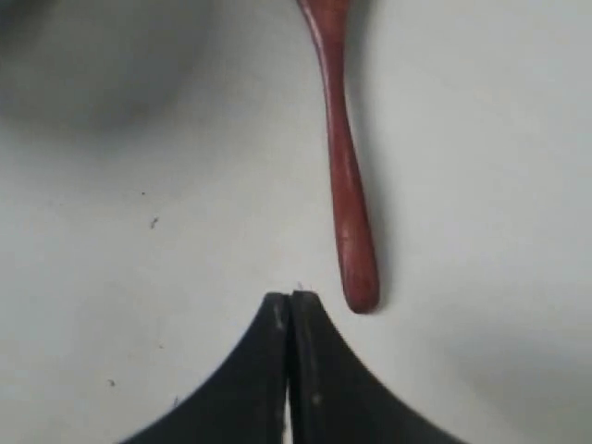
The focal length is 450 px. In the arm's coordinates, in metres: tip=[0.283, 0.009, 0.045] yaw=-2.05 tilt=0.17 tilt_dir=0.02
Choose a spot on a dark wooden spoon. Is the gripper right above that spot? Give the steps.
Dark wooden spoon: at (326, 16)
Where the gripper would land: (303, 249)
Error right in the picture: about 0.006 m
Error up in the picture: about 0.088 m
Picture right, in the arm's axes = (cos(yaw), sin(yaw)) = (cos(-2.05), sin(-2.05)) = (-0.461, -0.887)
Picture up, in the arm's axes = (-sin(yaw), cos(yaw)) = (0.887, -0.461)
Move = error right * picture right + error up * picture up = 0.006 * (-0.461, -0.887) + 0.088 * (0.887, -0.461) = (0.075, -0.046) m
New position = tip + move = (0.283, 0.009) + (0.075, -0.046) = (0.358, -0.037) m
Distance to move = sqrt(0.075^2 + (-0.046)^2) = 0.088 m
Lined up (within 0.02 m)? 0.088 >= 0.02, so no
